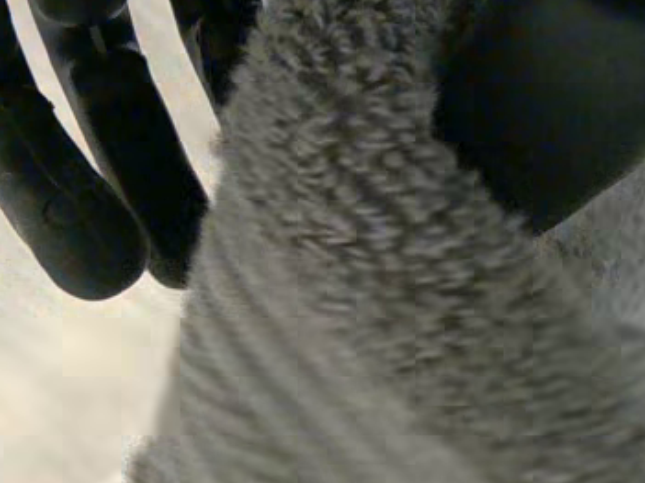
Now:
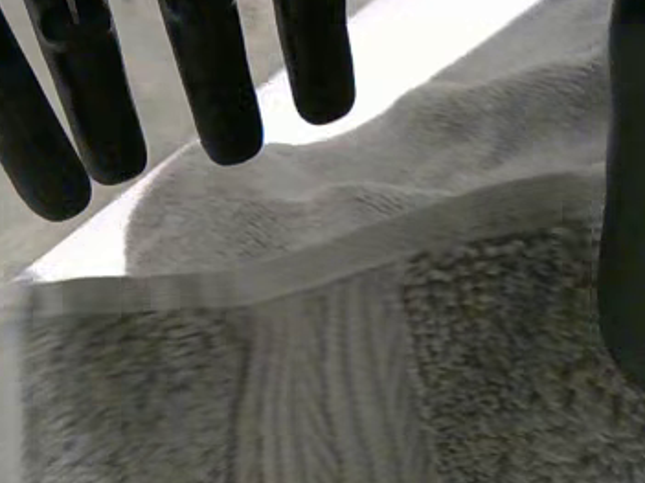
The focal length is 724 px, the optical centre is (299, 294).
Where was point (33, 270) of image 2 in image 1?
hidden
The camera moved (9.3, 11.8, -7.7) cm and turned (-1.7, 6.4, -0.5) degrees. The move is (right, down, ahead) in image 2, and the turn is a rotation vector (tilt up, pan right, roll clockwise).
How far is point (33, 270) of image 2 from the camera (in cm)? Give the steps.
Match in image 1: hidden, so can't triangulate
Estimated depth ~ 69.9 cm
